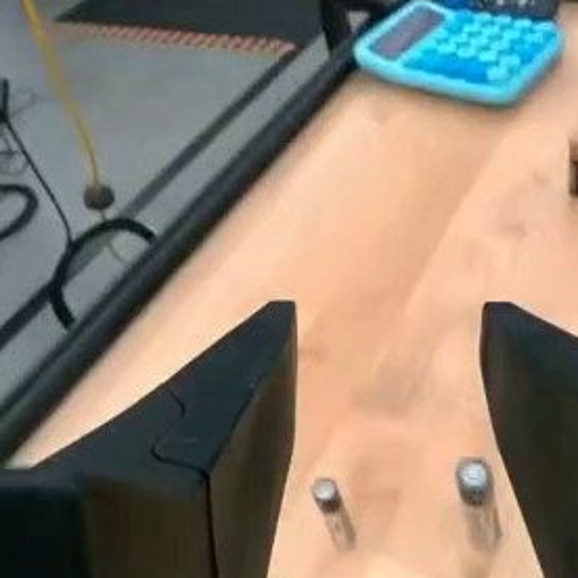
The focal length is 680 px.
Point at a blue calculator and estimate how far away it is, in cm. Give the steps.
Location: (468, 45)
Endpoints: (361, 39), (560, 53)
Size in the image = √((560 − 361)² + (53 − 39)²) = 199 px
Real size ≈ 17.0 cm
Depth = focal length × real size / size in the image = 680 × 17.0 / 199 = 58.1 cm
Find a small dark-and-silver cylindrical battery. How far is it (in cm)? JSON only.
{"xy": [327, 499], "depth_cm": 27.7}
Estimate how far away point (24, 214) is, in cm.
209.3
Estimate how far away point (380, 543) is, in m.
0.30
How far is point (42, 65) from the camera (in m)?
2.95
